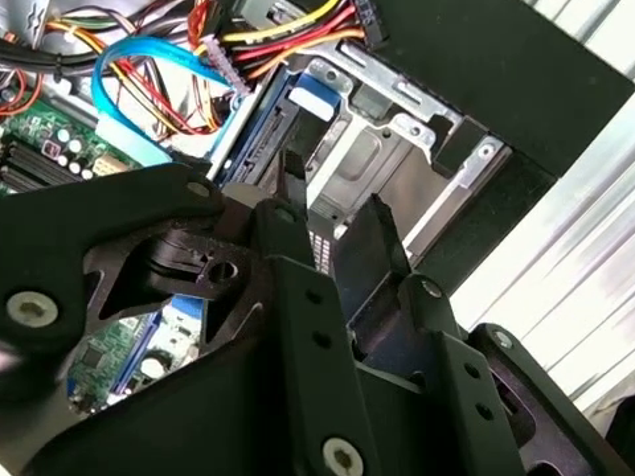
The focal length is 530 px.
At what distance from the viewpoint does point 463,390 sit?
0.292ft

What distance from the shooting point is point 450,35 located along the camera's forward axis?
15.8cm

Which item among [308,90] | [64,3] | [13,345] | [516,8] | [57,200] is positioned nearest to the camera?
[13,345]

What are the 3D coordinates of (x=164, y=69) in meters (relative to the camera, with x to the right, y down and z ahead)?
(-0.094, -0.103, 0.317)

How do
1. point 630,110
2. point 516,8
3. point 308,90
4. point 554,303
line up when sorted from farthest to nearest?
point 554,303 > point 630,110 > point 308,90 > point 516,8

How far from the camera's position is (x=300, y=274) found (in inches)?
3.74

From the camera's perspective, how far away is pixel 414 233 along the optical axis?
0.197 m

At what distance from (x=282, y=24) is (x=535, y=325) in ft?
1.127

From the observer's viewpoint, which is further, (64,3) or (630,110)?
(630,110)

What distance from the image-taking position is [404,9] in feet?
0.510

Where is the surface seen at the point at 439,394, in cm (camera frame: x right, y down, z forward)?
(2.1, 2.7, 9.0)

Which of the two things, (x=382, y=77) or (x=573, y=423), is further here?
(x=382, y=77)

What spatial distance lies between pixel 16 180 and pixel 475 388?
35.7cm

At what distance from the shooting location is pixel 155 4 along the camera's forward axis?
10.99 inches

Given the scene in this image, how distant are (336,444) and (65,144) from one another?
1.115ft

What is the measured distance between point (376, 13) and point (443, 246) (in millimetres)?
85

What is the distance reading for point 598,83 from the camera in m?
0.163

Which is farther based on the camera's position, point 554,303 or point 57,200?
point 554,303

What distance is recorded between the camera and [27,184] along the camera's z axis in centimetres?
35.3

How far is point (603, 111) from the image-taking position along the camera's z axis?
6.56 inches

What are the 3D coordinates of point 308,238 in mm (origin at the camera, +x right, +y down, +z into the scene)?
(-2, 0, 115)

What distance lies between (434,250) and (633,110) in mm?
230

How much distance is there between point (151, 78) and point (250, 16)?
0.517ft
